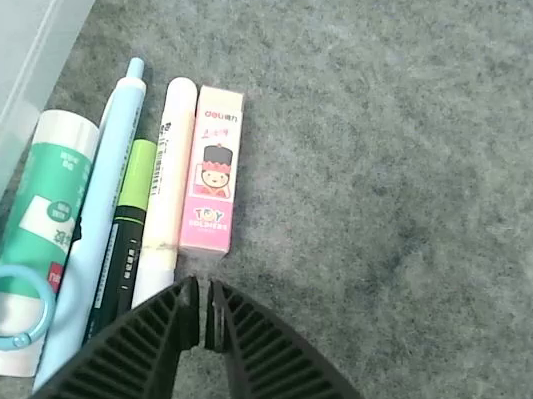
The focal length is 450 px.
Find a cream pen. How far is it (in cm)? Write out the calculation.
Pixel: (166, 181)
Opposite edges: (150, 191), (184, 196)
Span in pixels = sqrt((184 - 150)^2 + (196 - 191)^2) = 34 px
Real span ≈ 1.1 cm
Depth = focal length * real span / span in pixels = 450 * 1.1 / 34 = 14.6 cm
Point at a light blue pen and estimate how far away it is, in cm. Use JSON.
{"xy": [109, 181], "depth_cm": 14.9}
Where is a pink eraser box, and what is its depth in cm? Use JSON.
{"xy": [213, 186], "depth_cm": 15.0}
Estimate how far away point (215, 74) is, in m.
0.179
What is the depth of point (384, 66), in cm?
19.4
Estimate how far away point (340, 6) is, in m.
0.199
